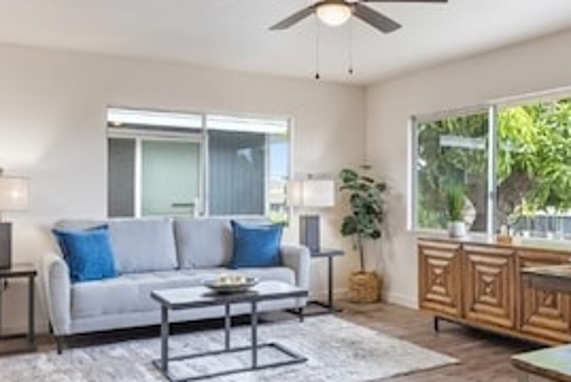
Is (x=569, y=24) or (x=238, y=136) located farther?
(x=238, y=136)

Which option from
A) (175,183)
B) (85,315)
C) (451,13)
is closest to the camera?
(451,13)

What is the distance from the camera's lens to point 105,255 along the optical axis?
5.71 metres

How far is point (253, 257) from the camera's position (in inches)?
247

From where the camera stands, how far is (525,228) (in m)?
5.33

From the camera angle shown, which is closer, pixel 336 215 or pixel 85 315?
pixel 85 315

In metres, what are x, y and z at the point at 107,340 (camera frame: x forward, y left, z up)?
(5.63, 1.37, -1.19)

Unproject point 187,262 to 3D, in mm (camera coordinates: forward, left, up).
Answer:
(6335, 846, -652)

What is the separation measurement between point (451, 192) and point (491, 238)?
1.87 ft

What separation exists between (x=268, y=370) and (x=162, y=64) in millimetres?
3318

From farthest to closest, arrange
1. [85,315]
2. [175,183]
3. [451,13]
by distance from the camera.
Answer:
1. [175,183]
2. [85,315]
3. [451,13]

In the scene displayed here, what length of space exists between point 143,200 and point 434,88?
296cm

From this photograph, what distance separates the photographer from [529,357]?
2303 mm

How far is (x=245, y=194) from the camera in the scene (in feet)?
23.1

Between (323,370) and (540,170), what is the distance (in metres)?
2.41

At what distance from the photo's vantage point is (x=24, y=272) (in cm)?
540

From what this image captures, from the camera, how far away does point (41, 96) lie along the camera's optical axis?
615 centimetres

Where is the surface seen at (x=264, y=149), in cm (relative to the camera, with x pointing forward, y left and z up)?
(713, 18, 43)

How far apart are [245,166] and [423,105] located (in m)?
1.94

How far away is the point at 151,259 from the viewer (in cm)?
617

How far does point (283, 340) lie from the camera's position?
5320mm

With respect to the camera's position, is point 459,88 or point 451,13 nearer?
point 451,13

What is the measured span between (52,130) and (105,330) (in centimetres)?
182
